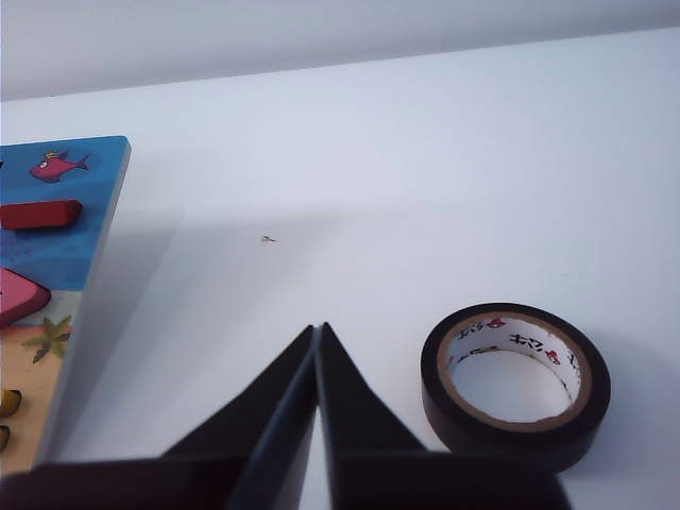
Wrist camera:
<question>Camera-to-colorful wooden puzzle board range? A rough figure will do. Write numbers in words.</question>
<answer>nineteen centimetres</answer>
